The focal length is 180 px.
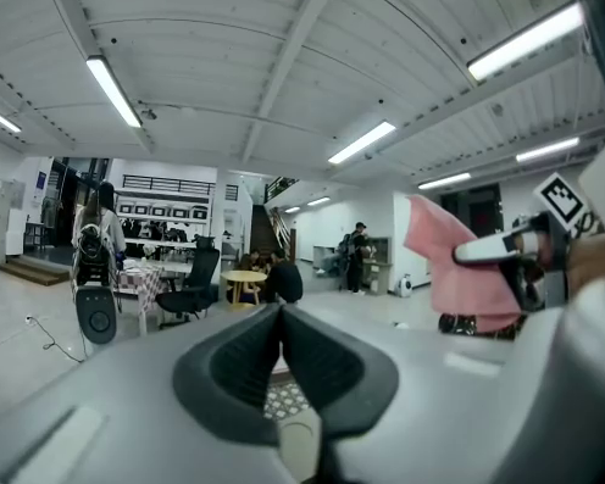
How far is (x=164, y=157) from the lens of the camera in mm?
2709

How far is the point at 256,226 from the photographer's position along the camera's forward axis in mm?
4860

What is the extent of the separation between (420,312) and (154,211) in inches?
188.50

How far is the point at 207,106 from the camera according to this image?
70.56 inches

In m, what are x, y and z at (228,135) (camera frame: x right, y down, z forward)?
(-1.197, -1.746, 2.553)

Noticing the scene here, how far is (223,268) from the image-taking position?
3.606m

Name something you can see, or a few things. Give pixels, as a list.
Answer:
- cloth (453,268)

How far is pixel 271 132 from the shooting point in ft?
8.316

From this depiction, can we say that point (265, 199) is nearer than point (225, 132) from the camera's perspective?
No

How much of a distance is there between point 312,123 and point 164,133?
8.168 feet

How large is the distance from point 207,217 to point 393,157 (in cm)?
373.9

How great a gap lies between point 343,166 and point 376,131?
1810 mm

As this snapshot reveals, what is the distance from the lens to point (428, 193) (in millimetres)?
4801

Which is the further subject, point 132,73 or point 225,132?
point 225,132

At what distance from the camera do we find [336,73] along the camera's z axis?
1.432 metres

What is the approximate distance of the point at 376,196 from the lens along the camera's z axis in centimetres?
440.7

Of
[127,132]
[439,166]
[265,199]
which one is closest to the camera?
[127,132]

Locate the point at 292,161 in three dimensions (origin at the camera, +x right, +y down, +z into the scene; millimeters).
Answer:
(-195, -1718, 3681)
